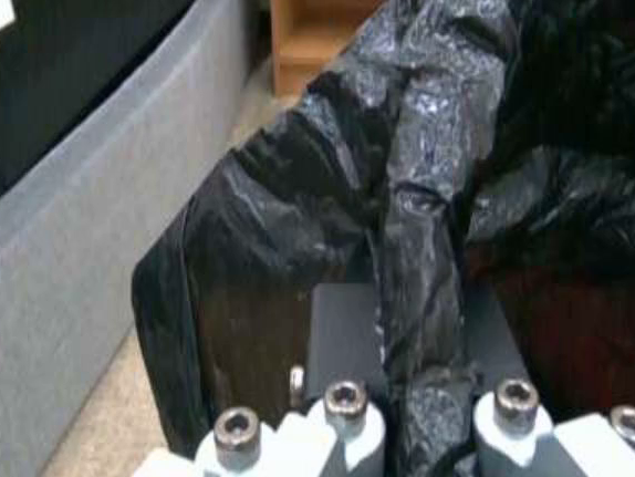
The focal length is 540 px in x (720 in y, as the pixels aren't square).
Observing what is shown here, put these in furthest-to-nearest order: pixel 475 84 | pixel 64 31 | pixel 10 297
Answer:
pixel 64 31
pixel 10 297
pixel 475 84

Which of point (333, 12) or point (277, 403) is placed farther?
point (333, 12)

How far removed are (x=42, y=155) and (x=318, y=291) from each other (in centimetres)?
51.2

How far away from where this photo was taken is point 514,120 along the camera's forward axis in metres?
0.158

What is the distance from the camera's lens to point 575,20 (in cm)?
14.9

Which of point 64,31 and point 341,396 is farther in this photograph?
point 64,31

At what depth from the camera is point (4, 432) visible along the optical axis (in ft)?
1.534

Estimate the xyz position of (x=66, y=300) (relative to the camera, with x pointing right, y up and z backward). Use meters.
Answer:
(-0.244, -0.046, -0.540)

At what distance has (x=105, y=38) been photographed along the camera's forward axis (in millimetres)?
650

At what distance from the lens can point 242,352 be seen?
0.517ft

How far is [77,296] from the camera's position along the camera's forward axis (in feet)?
1.826

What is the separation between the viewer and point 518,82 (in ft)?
0.490

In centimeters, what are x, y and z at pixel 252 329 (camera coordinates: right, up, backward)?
(-1.8, -1.9, -15.3)

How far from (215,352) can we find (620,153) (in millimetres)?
140

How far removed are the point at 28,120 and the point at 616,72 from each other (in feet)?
1.691

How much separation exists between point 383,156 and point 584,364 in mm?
121

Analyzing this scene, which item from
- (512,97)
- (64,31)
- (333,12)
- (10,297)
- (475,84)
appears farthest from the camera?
(333,12)

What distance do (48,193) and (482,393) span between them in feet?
1.685

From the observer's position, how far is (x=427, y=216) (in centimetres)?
10.8

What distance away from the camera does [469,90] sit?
0.398 feet

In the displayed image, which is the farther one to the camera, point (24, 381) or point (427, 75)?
point (24, 381)

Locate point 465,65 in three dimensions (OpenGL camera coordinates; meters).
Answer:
(0.035, 0.030, -0.125)

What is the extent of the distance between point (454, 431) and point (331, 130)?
0.064 meters
